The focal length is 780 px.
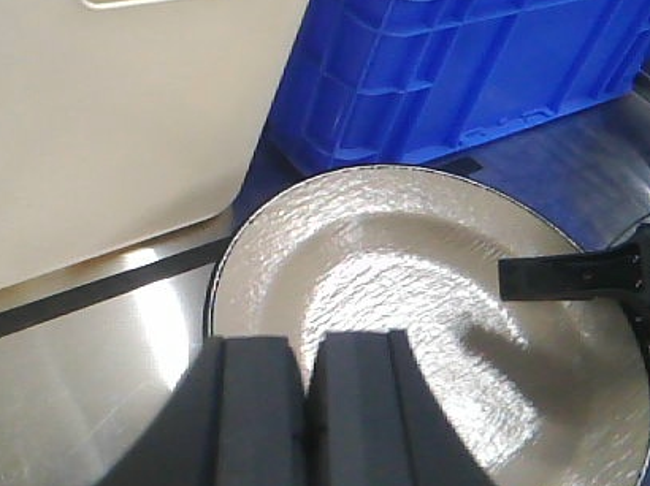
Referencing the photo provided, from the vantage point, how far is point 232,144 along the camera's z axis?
1.483 feet

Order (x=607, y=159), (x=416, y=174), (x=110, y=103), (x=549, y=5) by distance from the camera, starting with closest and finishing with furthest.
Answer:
(x=110, y=103) → (x=416, y=174) → (x=549, y=5) → (x=607, y=159)

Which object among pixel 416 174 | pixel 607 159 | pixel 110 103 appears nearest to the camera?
pixel 110 103

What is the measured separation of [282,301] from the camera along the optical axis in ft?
1.34

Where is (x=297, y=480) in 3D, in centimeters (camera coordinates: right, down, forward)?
(-0.3, 2.5, 8.3)

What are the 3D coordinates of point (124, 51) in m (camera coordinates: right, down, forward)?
(-0.090, -0.087, 0.344)

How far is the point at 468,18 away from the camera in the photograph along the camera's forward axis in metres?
0.50

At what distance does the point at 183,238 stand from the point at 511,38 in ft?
0.92

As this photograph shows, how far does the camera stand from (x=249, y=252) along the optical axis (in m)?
0.41

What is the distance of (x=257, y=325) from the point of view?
391mm

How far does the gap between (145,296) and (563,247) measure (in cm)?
24.7

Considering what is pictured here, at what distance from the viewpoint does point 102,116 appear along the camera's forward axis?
1.200 feet

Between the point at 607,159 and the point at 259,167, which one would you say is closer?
the point at 259,167

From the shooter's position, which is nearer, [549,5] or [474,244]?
[474,244]

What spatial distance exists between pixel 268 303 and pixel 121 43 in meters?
0.15

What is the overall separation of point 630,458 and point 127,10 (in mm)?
308

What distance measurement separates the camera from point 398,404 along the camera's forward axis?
94 mm

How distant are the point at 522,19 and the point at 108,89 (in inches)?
12.84

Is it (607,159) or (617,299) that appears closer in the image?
(617,299)

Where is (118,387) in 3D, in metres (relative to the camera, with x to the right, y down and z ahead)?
(-0.112, 0.078, 0.424)

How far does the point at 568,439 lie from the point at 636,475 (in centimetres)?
3.9

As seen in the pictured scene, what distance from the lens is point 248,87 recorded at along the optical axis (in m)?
0.42

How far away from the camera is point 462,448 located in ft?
0.29
